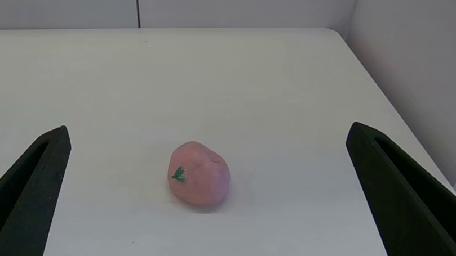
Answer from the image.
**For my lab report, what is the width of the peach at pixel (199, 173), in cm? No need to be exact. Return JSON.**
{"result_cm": 6}

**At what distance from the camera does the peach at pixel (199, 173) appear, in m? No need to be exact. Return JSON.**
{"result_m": 0.31}

